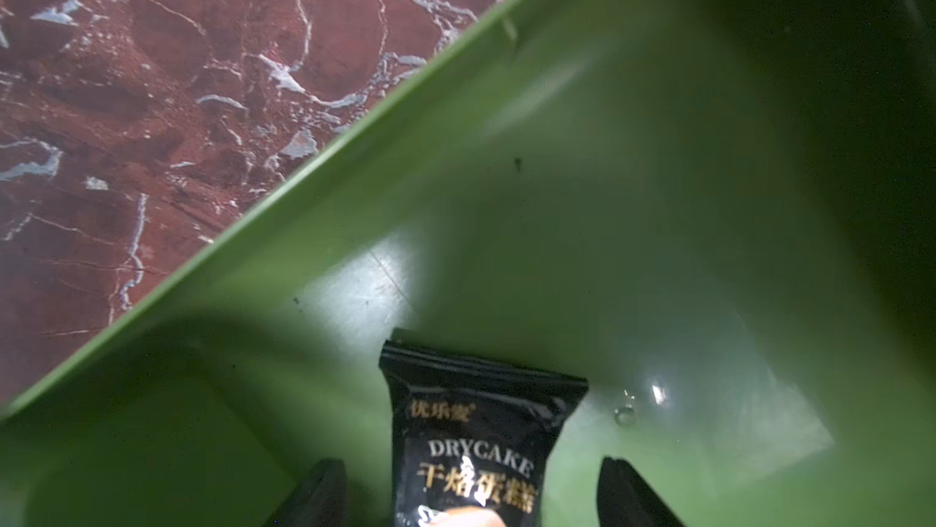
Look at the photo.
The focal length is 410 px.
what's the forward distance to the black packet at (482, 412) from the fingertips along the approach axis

around 1.7 cm

